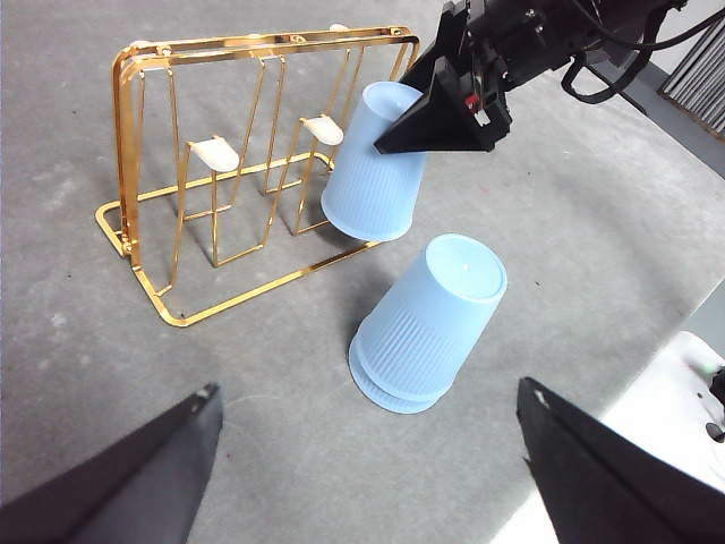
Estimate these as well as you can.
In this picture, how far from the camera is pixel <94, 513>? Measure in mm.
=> Around 75mm.
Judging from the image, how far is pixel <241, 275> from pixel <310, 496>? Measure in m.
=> My estimate is 0.181m.
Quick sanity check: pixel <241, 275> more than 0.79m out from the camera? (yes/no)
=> No.
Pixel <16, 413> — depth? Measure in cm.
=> I'd estimate 31.0cm.
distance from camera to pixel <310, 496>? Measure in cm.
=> It's 33.7cm away.
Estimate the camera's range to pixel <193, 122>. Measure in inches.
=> The depth is 20.3in.
